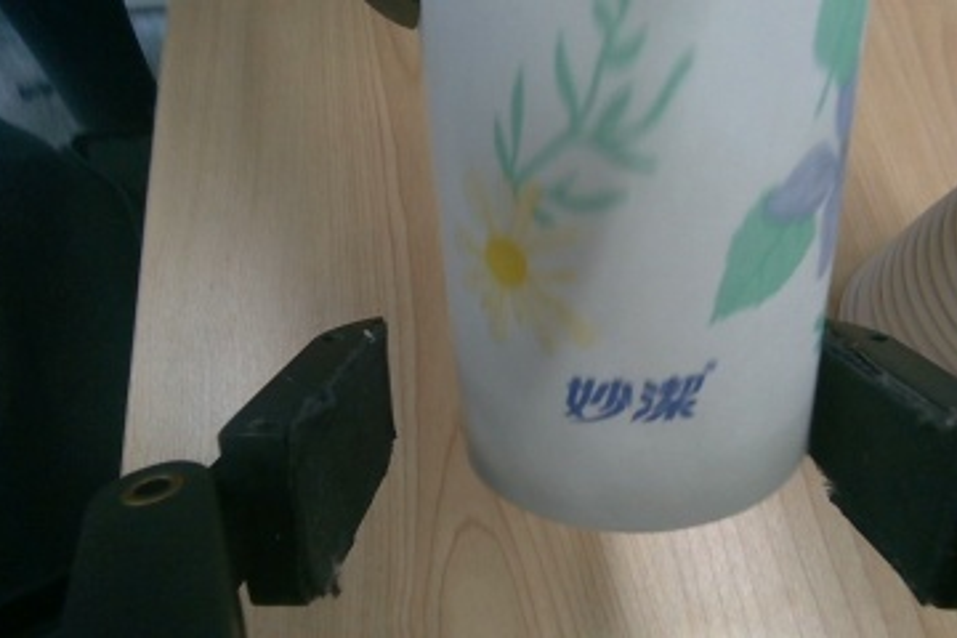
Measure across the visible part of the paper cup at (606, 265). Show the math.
Real span ~ 4.6 cm
Endpoints: (447, 265), (828, 265)
Span in the image = 828 - 447 = 381 px
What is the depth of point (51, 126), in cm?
98.9
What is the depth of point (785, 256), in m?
0.07
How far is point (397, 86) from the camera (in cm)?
23.0
